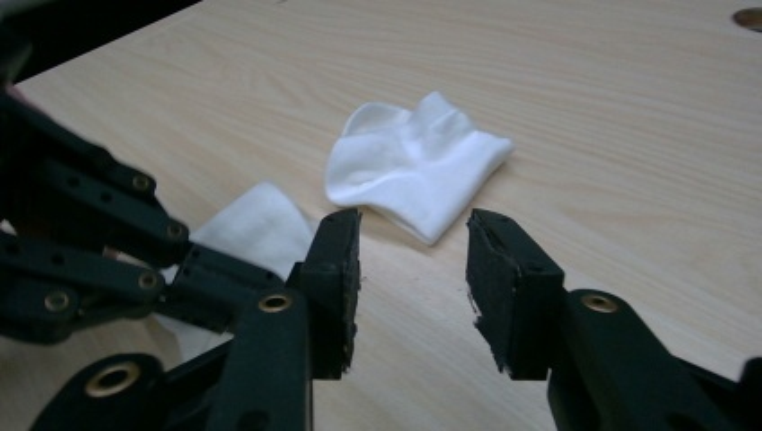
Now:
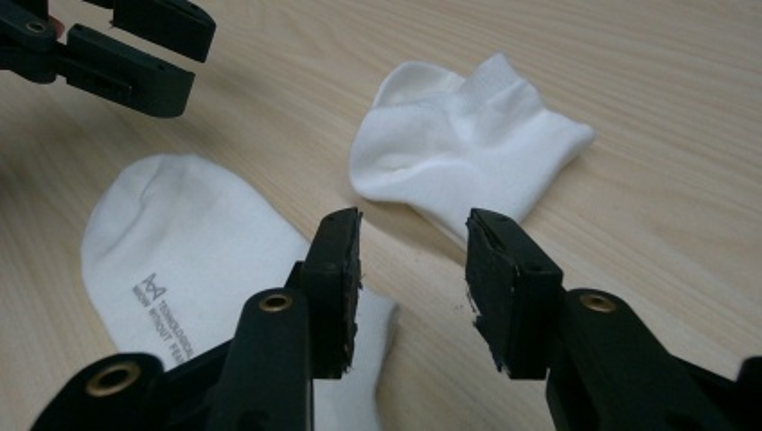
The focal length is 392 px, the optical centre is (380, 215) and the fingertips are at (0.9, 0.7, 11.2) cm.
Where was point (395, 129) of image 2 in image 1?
[359, 152]
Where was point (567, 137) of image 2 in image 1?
[491, 148]
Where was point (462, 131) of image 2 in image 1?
[412, 151]
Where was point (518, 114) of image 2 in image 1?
[454, 134]
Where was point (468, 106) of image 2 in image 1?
[415, 132]
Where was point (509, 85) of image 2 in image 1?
[445, 113]
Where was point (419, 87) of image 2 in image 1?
[378, 121]
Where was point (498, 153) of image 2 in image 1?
[440, 164]
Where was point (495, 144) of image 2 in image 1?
[437, 158]
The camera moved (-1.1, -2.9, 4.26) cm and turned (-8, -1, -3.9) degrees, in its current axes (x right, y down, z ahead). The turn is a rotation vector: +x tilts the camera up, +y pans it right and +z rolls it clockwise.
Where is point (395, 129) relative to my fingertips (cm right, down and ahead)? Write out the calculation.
Match in image 1: (359, 152)
Lens distortion: small
With the camera's turn undone = (359, 152) rotated by (8, 1, 3.9) degrees = (372, 93)
Parallax in y = 93 - 129 = -36 px
Pixels from centre = 93 - 215 = -122 px
Depth = (focal length * move down - pixels from centre * move ahead) / parallax = (392 * (-2.9) - (-122) * 4.26) / (-36) = (-1136.8 - (-519.72)) / (-36) = -617.08 / (-36) = 17.1 cm
Right of the camera = (x - centre x) * depth / focal length = (395 - 380) * 17.1 / 392 = 0.7 cm
Down from the camera = (y - centre y) * depth / focal length = (129 - 215) * 17.1 / 392 = -3.8 cm
From the fingertips = (right, down, depth) - fingertips = (0.7, -3.8, 17.1) - (0.9, 0.7, 11.2) = (-0.2, -4.5, 5.9) cm
Would the fingertips close on that exact spot? no
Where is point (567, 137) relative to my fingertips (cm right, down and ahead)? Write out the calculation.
Match in image 1: (491, 148)
Lens distortion: small
With the camera's turn undone = (491, 148) rotated by (8, 1, 3.9) degrees = (509, 98)
Parallax in x = 509 - 567 = -58 px
Pixels from centre = 509 - 380 = 129 px
Depth = (focal length * move right - pixels from centre * move ahead) / parallax = (392 * (-1.1) - 129 * 4.26) / (-58) = (-431.2 - 549.54) / (-58) = -980.74 / (-58) = 16.9 cm
Right of the camera = (x - centre x) * depth / focal length = (567 - 380) * 16.9 / 392 = 8.1 cm
Down from the camera = (y - centre y) * depth / focal length = (137 - 215) * 16.9 / 392 = -3.4 cm
From the fingertips = (right, down, depth) - fingertips = (8.1, -3.4, 16.9) - (0.9, 0.7, 11.2) = (7.2, -4.1, 5.7) cm
Would the fingertips close on that exact spot? no
